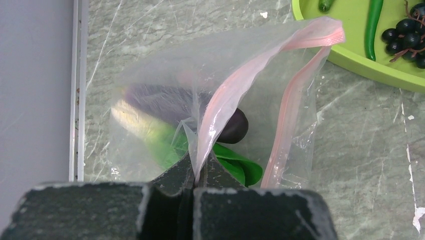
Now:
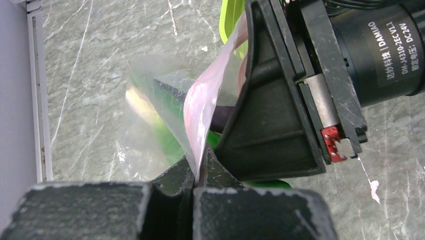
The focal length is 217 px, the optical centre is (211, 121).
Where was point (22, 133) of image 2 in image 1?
[60, 70]
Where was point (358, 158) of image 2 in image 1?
[410, 179]
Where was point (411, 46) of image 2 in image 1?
out of view
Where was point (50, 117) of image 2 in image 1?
[88, 59]
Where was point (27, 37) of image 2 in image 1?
out of view
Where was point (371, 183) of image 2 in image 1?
[417, 209]
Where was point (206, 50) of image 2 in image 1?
[265, 16]
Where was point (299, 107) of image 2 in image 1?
moved
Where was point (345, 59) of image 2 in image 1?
out of view
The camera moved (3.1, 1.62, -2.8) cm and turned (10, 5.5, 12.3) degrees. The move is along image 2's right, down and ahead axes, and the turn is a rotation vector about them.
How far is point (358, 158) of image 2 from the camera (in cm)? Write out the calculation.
Match in image 1: (410, 179)
Lens distortion: small
With the camera's turn undone = (410, 179) rotated by (-10, -5.5, -12.3) degrees = (393, 174)
Parallax in x = 393 − 358 = 35 px
Pixels from centre = 393 − 211 = 182 px
Depth = (focal length × move right − pixels from centre × move ahead) / parallax = (217 × 3.1 − 182 × (-2.8)) / 35 = (672.7 − (-509.6)) / 35 = 1182.3 / 35 = 33.8 cm
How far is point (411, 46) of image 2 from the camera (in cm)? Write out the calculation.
Match in image 1: out of view, so can't triangulate
Estimated depth ≈ 9.9 cm
